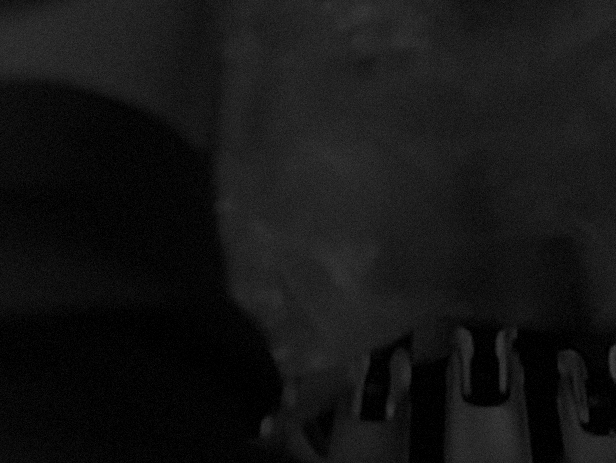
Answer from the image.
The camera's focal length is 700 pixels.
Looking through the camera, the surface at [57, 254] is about 0.080 meters away.
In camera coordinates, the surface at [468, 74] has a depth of 0.147 meters.
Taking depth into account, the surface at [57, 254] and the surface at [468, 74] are 0.097 meters apart.
